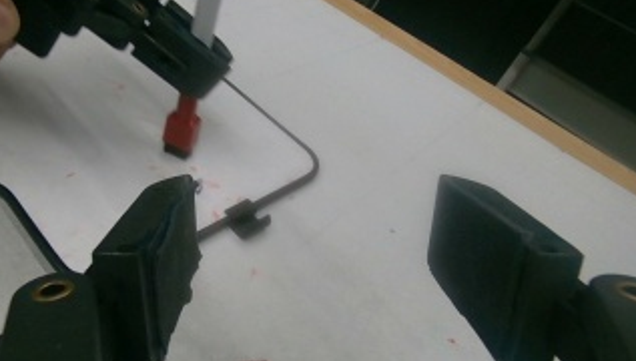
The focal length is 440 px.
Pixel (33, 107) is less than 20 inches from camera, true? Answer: Yes
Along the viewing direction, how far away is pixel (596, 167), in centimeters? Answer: Approximately 41.2 centimeters
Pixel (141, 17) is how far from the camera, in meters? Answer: Approximately 0.175 meters
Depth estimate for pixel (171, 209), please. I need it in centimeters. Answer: Approximately 8.6 centimeters
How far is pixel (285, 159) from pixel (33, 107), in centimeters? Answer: Approximately 14.4 centimeters
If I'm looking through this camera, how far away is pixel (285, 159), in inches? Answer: Approximately 10.4 inches
